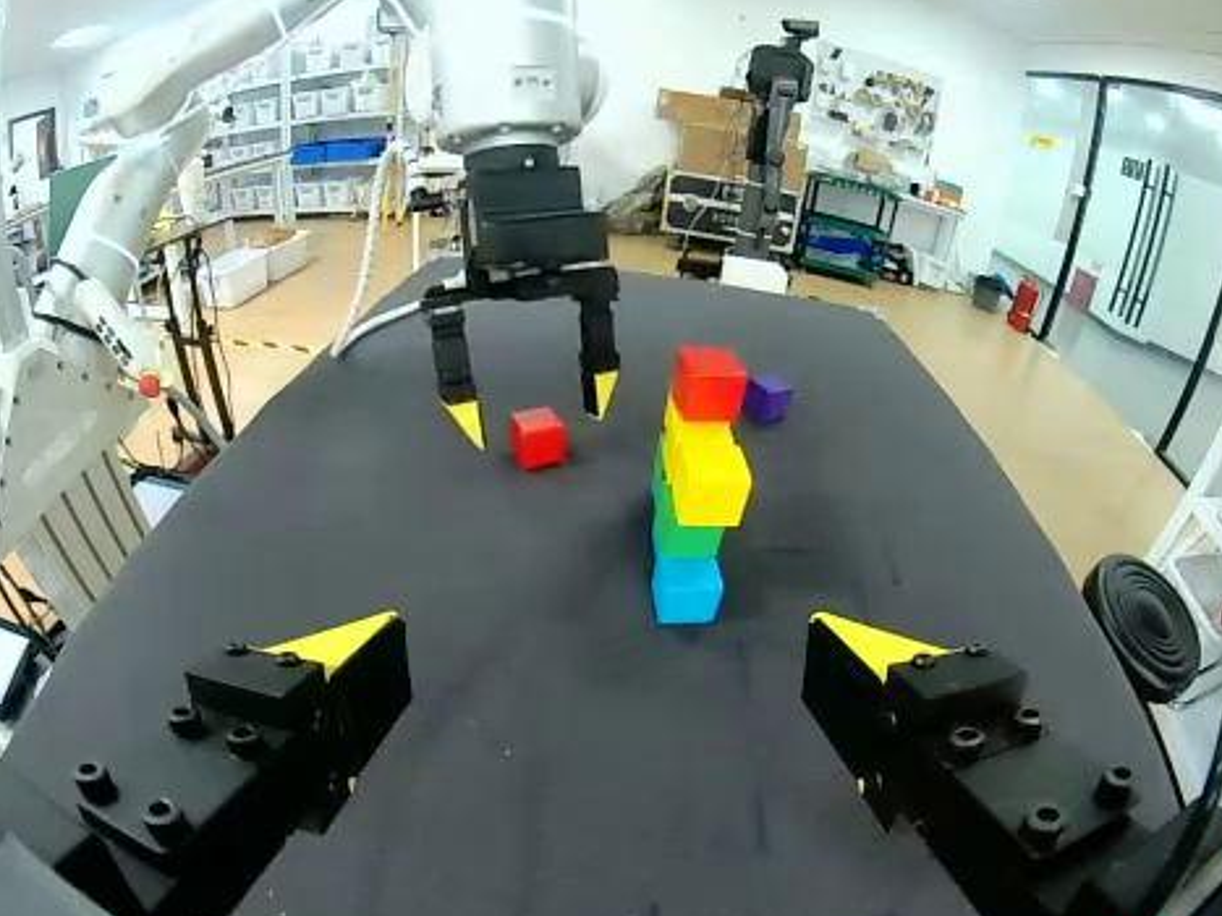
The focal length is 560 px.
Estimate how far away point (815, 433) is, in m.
0.467
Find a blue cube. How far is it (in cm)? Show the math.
Pixel: (689, 590)
Edges: (652, 591), (720, 591)
Span in the image = 720 - 652 = 68 px
Actual span ≈ 3.5 cm
Depth = focal length × actual span / span in the image = 560 × 3.5 / 68 = 28.8 cm
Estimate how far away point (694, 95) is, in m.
3.556
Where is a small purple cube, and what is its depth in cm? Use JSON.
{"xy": [770, 396], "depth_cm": 46.0}
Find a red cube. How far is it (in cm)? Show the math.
Pixel: (710, 375)
Edges: (706, 419), (712, 348)
Span in the image = √((712 - 706)² + (419 - 348)²) = 71 px
Actual span ≈ 3.7 cm
Depth = focal length × actual span / span in the image = 560 × 3.7 / 71 = 29.2 cm
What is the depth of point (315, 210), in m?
4.010
